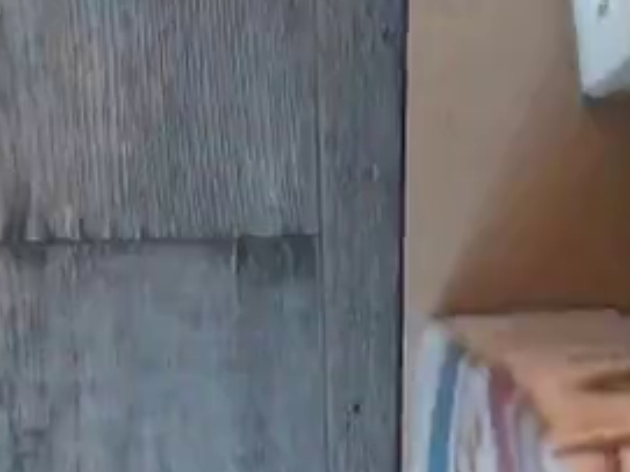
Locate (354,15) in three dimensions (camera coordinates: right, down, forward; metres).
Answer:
(0.011, -0.059, 0.381)

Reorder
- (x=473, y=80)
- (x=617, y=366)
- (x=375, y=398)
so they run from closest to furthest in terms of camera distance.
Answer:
(x=617, y=366), (x=473, y=80), (x=375, y=398)

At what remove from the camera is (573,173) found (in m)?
0.296

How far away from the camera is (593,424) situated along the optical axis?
0.100 metres

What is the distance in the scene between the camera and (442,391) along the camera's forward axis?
0.677ft

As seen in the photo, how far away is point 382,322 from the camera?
378 mm

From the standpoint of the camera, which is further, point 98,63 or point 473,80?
point 98,63

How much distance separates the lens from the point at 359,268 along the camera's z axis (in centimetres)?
37.9

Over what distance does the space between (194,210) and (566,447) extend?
0.291 metres

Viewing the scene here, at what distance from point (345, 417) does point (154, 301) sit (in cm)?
6.0

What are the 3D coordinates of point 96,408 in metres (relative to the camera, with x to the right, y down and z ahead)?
(-0.058, 0.046, 0.383)

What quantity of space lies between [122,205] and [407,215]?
110mm

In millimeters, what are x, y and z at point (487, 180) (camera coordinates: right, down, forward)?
(37, -12, 298)

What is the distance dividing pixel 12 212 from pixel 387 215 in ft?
0.326

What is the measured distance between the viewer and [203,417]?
381 millimetres

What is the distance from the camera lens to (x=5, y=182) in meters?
0.387

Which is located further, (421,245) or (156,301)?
(156,301)

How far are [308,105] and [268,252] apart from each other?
4.1 centimetres

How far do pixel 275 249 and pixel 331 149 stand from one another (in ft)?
0.101

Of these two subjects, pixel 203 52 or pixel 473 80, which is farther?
pixel 203 52

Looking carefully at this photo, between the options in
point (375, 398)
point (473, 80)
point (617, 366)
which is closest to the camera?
point (617, 366)

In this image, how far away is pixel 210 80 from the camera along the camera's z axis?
15.10 inches

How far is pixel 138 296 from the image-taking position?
0.383 metres
